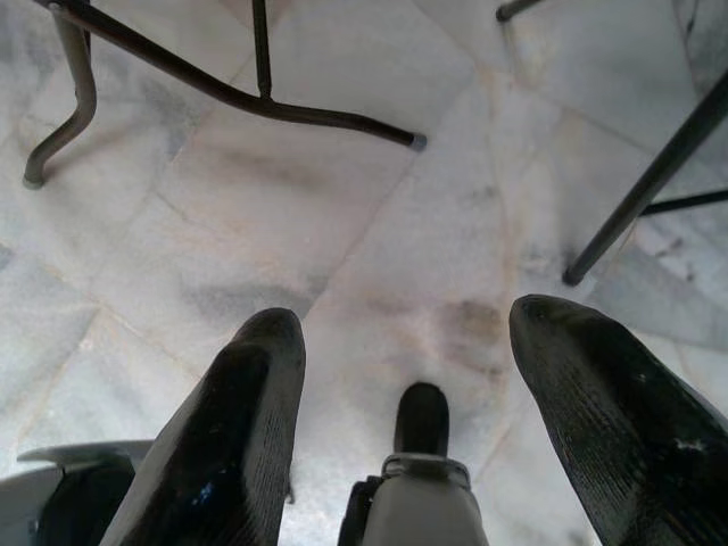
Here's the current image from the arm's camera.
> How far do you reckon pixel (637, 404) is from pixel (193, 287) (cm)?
66.0
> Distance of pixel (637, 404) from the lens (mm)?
61
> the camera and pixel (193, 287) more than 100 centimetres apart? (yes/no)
no
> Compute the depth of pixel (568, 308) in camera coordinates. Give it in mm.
85
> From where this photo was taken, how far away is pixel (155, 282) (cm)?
66.5
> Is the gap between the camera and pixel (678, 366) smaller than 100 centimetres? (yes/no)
yes
